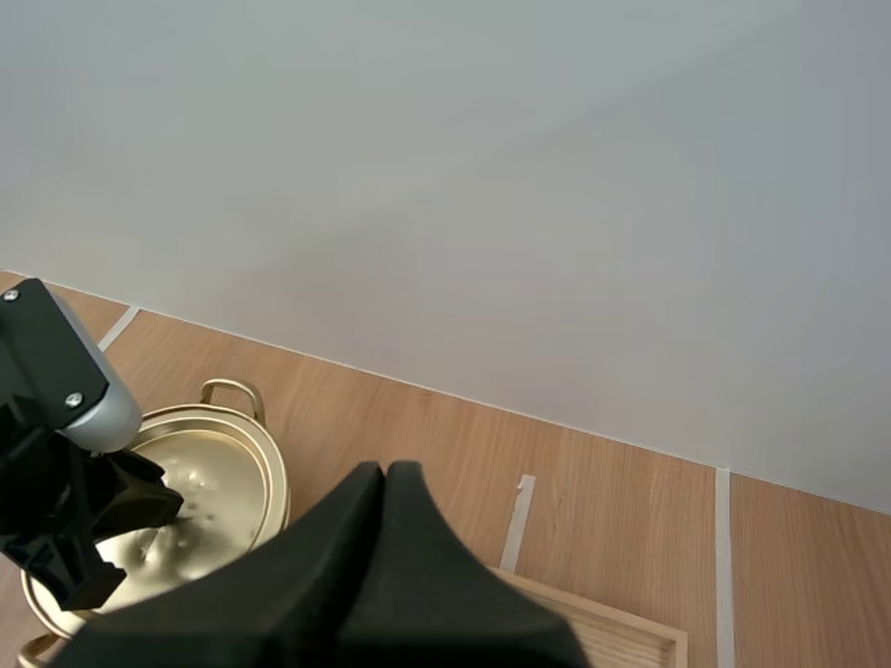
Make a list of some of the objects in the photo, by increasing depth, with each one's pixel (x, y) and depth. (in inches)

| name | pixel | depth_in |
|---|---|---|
| wooden tray | [610, 638] | 15.1 |
| gold metal pot | [230, 473] | 15.5 |

